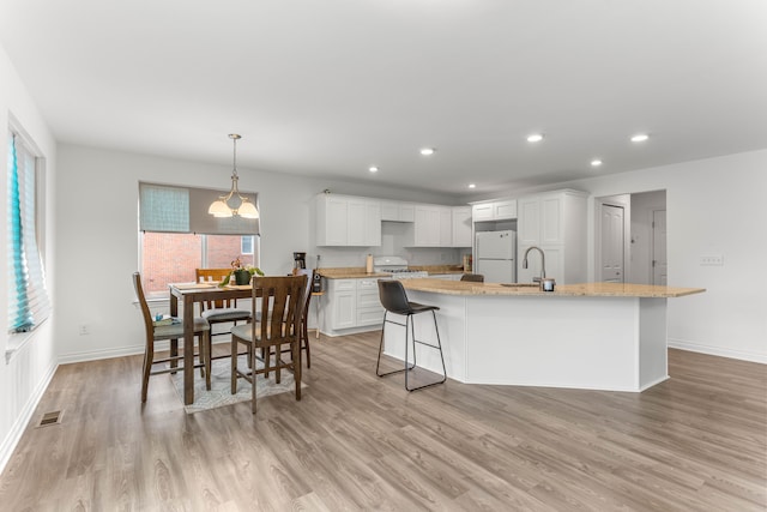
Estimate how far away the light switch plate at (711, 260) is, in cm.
477.0
